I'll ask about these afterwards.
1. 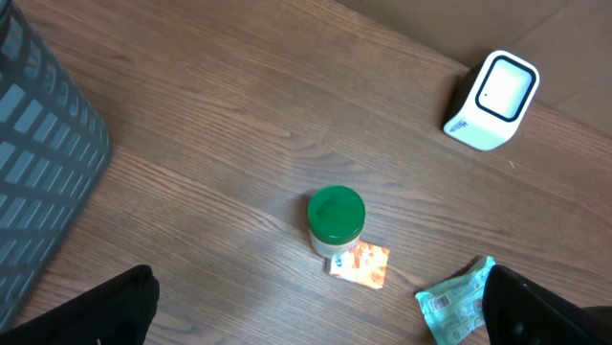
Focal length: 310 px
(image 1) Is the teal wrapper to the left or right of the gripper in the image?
right
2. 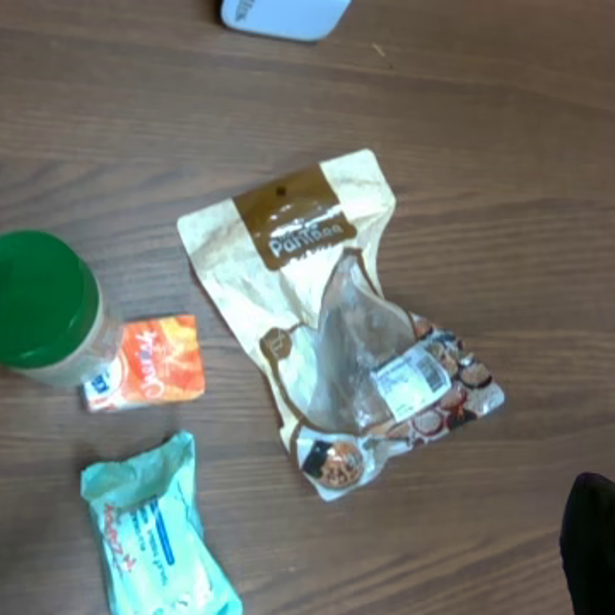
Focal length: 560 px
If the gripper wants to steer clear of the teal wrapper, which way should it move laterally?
right
